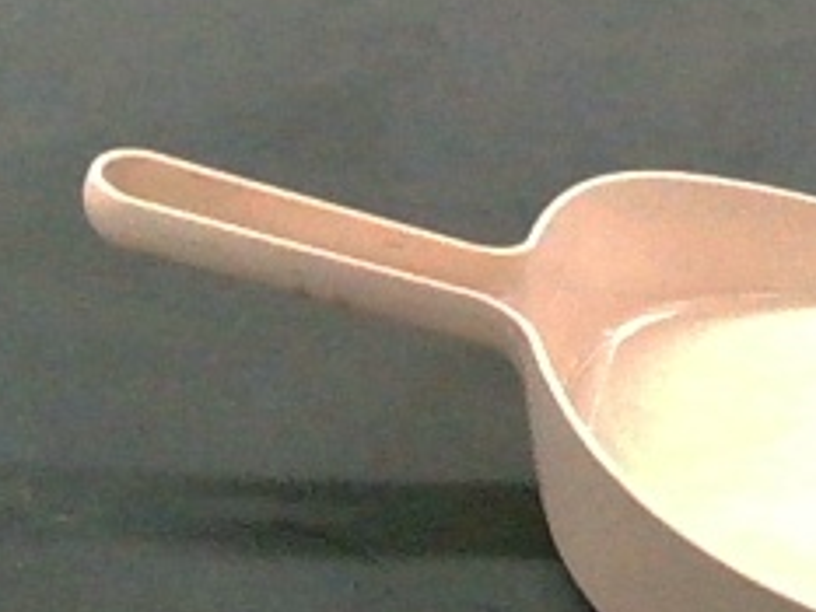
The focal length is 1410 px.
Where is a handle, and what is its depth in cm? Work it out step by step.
Position in the image: (201, 218)
Edges: (84, 186), (503, 298)
Size in pixels = sqrt((503 - 84)^2 + (298 - 186)^2) = 434 px
Real size: about 12.6 cm
Depth = focal length * real size / size in pixels = 1410 * 12.6 / 434 = 40.9 cm
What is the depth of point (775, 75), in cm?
75.4
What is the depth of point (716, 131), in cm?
68.8
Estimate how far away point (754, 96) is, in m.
0.729
